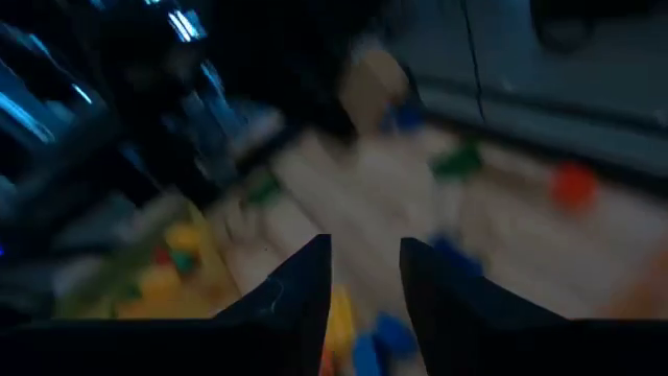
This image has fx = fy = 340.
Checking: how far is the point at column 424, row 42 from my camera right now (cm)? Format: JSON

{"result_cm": 267.0}

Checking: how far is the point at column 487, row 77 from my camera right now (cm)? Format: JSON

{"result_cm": 201.0}

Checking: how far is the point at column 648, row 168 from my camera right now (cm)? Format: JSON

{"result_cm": 32.7}

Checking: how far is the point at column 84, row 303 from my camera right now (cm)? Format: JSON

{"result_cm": 56.0}

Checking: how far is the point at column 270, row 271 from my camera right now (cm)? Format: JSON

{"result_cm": 47.2}

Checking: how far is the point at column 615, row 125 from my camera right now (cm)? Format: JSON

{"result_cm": 139.2}

